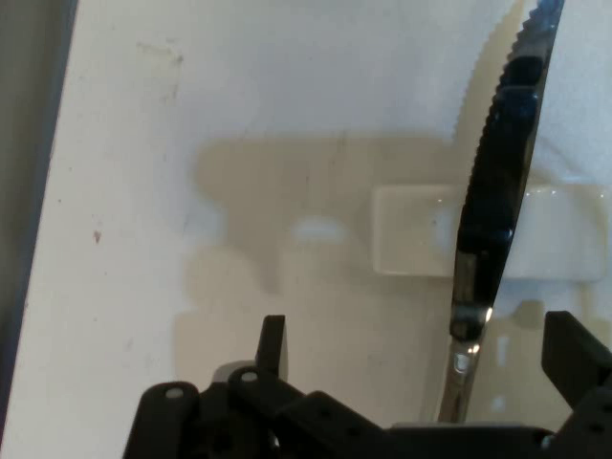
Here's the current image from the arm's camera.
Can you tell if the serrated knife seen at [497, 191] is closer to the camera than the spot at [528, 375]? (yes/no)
yes
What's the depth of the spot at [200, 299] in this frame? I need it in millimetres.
233 millimetres
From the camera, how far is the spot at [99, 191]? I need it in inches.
9.3 inches
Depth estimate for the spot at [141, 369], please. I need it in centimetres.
24.3 centimetres
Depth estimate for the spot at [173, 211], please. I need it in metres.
0.231 metres
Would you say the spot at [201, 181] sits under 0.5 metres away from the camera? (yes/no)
yes
